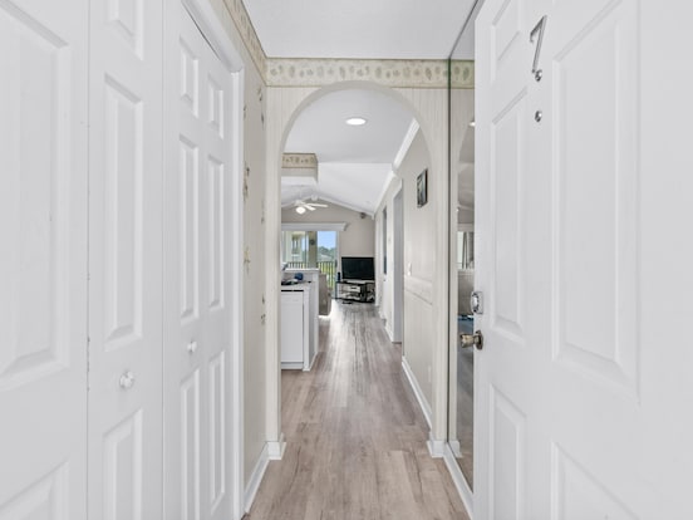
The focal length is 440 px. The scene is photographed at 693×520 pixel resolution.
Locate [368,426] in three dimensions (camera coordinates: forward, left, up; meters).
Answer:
(3.17, -0.16, -1.21)

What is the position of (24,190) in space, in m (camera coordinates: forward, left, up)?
(0.71, 0.51, 0.11)

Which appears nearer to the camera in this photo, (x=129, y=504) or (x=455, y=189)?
(x=129, y=504)

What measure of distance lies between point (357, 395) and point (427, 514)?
185 cm

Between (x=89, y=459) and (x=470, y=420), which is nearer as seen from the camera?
(x=89, y=459)

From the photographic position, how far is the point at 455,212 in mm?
2507

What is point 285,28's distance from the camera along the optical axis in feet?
7.37

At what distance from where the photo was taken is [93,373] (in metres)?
0.88

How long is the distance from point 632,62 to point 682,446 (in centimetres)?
55

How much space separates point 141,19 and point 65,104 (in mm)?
420

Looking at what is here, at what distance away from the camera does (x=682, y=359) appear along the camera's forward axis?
545 mm

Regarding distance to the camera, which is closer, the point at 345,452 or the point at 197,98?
the point at 197,98

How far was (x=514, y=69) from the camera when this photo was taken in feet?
3.66

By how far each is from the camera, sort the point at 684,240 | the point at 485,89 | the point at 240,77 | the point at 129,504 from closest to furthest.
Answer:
the point at 684,240
the point at 129,504
the point at 485,89
the point at 240,77

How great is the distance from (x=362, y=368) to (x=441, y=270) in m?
2.51

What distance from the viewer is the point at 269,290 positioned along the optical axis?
8.68ft

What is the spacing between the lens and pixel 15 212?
2.27 feet

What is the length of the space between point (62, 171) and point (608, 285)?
969 mm

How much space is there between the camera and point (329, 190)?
9.58 metres

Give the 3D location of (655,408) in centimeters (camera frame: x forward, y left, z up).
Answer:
(59, -43, -21)

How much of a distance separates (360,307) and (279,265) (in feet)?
27.6

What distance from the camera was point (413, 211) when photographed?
4.29 m

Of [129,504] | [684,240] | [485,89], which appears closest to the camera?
[684,240]
